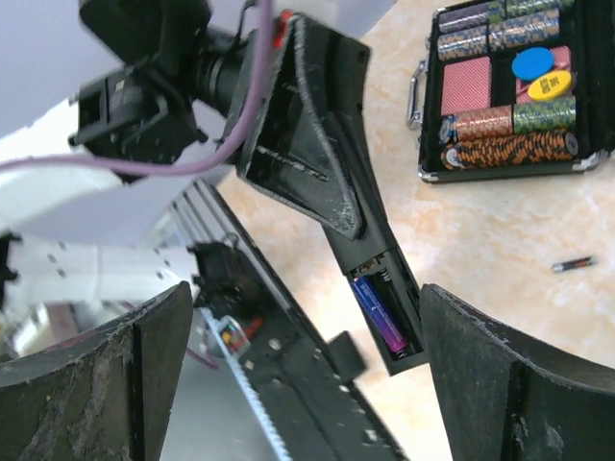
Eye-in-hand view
Input: From fingertips to the blue-purple battery, what's the distance? I need it in mm. Roughly is fine. Leave out the unit.
Output: 83
